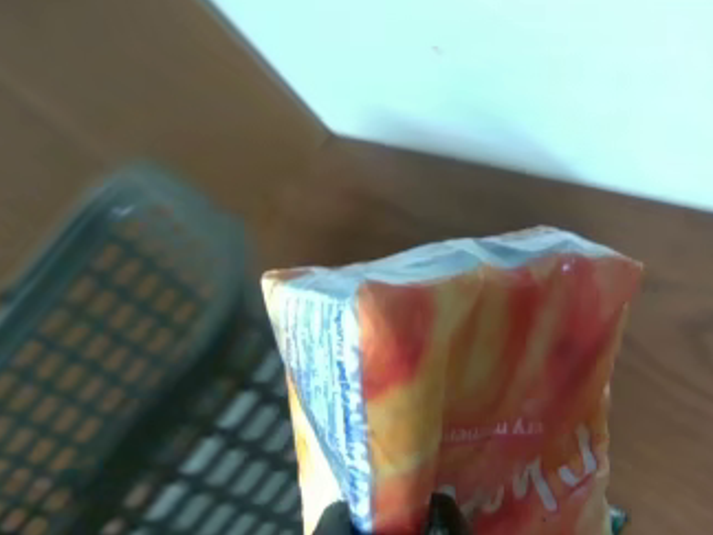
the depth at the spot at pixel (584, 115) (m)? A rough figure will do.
It's about 0.59 meters away.
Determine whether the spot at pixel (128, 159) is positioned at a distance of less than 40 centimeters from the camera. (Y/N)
N.
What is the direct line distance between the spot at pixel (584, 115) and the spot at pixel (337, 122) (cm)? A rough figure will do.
Roughly 46 centimeters.
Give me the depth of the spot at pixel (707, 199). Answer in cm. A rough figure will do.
57 centimeters from the camera.
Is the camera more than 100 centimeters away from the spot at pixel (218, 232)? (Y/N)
N.
